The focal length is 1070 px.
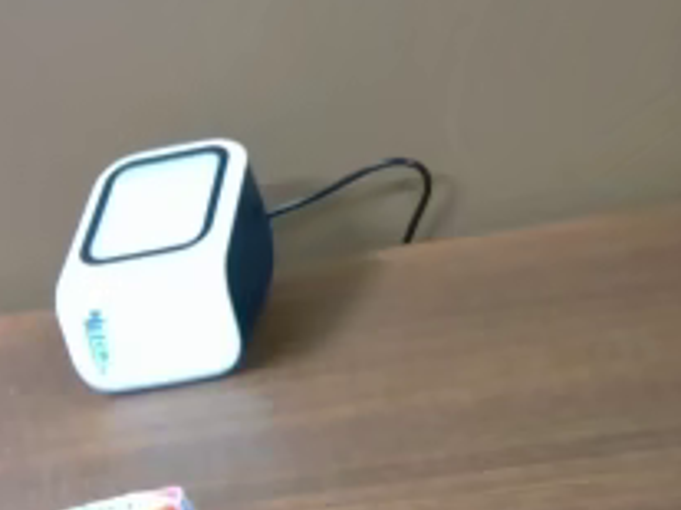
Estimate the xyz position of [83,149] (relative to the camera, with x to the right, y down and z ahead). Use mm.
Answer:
(-147, -64, 689)

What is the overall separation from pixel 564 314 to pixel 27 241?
1.197 ft

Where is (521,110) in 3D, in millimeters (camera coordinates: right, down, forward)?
(107, -85, 616)

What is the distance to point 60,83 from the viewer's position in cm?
67.2

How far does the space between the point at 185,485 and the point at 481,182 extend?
0.847ft

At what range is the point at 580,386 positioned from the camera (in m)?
0.461

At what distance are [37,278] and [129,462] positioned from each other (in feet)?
0.821

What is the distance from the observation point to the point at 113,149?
685 mm

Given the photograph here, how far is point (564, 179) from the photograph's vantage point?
2.064 ft

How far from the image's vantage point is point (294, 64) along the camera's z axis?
24.98 inches

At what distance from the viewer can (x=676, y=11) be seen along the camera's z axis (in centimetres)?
56.9

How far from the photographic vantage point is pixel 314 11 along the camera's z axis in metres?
0.617

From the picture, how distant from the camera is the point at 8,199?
28.17 inches

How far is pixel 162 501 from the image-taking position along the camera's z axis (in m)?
0.422

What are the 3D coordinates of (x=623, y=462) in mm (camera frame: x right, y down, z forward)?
(110, 81, 405)

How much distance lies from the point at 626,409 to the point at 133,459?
230mm
